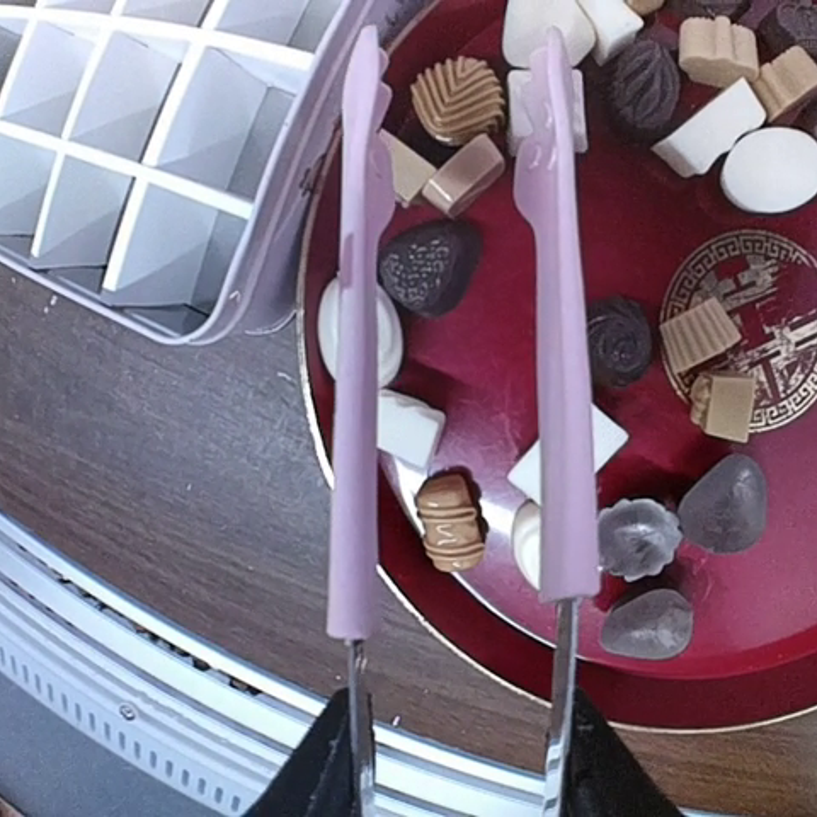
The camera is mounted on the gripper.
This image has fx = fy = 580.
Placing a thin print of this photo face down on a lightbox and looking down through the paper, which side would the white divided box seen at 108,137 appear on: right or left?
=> right
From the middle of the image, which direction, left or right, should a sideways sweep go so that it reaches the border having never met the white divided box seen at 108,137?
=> right
